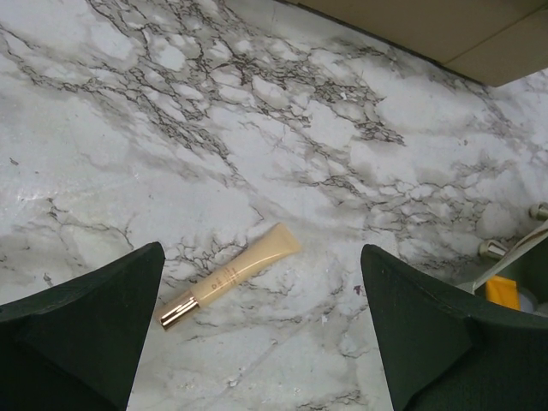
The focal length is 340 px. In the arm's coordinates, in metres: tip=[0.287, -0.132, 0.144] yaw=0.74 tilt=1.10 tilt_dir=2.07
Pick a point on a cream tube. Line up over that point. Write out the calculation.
Cream tube: pixel (278, 244)
Spot straight below the gripper: (199, 259)
Gap right in the image ≈ 0.064 m
Gap up in the image ≈ 0.014 m
Image right, in the arm's axes = (cos(yaw), sin(yaw)) = (cos(0.74), sin(0.74)) = (0.738, 0.674)
Image up, in the arm's axes = (-sin(yaw), cos(yaw)) = (-0.674, 0.738)
Move = gap right × image right + gap up × image up = 0.064 × (0.738, 0.674) + 0.014 × (-0.674, 0.738) = (0.038, 0.053) m
Target = tip + move = (0.287, -0.132) + (0.038, 0.053) = (0.325, -0.079) m
Distance to move = √(0.038² + 0.053²) = 0.065 m
Lined up already (within 0.02 m)? 0.065 ≥ 0.02, so no
